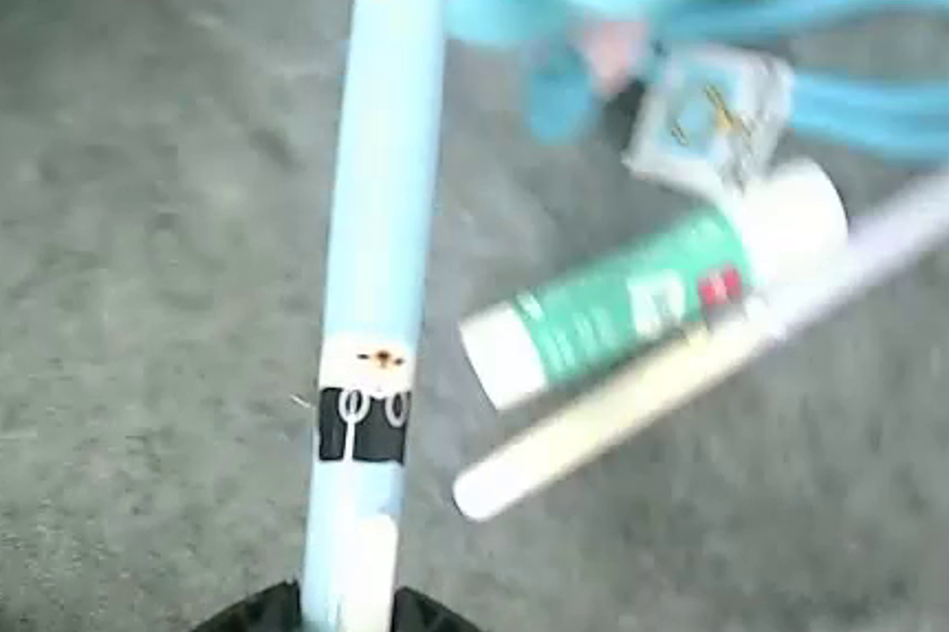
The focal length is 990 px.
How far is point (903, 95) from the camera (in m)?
0.22
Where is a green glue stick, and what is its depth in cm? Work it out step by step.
Pixel: (553, 335)
Edges: (476, 372), (837, 198)
Size in pixels = √((837 − 476)² + (372 − 198)²) = 401 px
True size ≈ 8.4 cm
Distance = focal length × true size / size in pixels = 990 × 8.4 / 401 = 20.7 cm
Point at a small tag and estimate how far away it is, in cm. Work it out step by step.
Pixel: (714, 111)
Edges: (646, 96), (777, 140)
Size in pixels = √((777 − 646)² + (140 − 96)²) = 138 px
True size ≈ 3.2 cm
Distance = focal length × true size / size in pixels = 990 × 3.2 / 138 = 23.0 cm
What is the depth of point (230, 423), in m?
0.23
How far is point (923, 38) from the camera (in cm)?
21.9
